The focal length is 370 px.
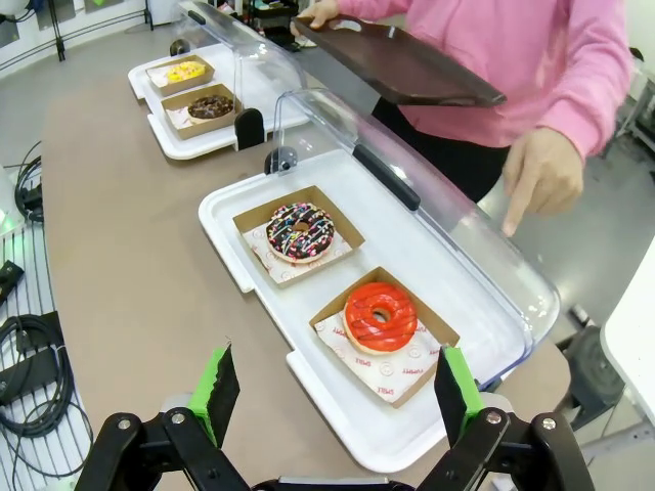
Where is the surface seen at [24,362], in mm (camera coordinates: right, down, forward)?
(-544, 195, 480)

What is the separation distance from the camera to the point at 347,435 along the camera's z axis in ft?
1.204

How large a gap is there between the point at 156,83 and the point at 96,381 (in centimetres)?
68.9

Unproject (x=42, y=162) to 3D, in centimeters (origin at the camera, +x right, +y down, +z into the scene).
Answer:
(-59.5, -19.1, 59.1)

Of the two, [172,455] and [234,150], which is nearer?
[172,455]

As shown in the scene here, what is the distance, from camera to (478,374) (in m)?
0.440

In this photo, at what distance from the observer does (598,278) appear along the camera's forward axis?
1798mm

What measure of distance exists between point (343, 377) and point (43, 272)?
647mm

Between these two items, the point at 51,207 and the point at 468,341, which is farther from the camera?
the point at 51,207

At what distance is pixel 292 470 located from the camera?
35.7 centimetres

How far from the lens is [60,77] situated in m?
2.276

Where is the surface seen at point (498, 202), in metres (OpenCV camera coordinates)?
(1.032, -0.312, 2.063)

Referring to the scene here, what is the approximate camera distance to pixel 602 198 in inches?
90.33

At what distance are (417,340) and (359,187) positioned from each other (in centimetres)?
27.5

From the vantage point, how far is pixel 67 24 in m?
2.514

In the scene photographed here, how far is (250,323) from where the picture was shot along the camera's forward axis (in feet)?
1.499

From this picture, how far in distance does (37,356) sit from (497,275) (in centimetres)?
71.2

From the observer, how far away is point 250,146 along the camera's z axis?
65.9 centimetres

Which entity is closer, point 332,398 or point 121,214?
point 332,398

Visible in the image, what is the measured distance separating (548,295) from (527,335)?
0.182 feet

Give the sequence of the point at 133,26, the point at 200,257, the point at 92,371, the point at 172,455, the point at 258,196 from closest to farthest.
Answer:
the point at 172,455
the point at 92,371
the point at 200,257
the point at 258,196
the point at 133,26

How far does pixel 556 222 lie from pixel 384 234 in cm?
200.5

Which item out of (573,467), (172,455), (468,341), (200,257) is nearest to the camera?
(573,467)
